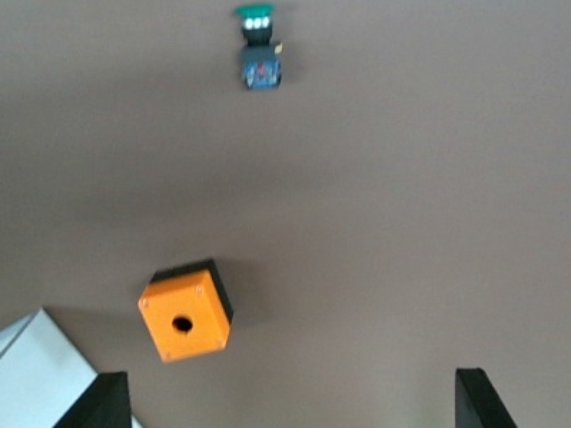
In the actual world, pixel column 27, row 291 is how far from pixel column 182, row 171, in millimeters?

Around 241 millimeters, point to point.

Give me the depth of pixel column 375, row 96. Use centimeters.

Around 55.9 centimeters.

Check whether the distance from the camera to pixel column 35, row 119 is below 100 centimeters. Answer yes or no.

Yes.

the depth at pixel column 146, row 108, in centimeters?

Depth: 57.9 centimeters.

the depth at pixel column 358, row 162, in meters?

Around 0.587 meters.

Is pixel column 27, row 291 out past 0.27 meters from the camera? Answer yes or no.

Yes.

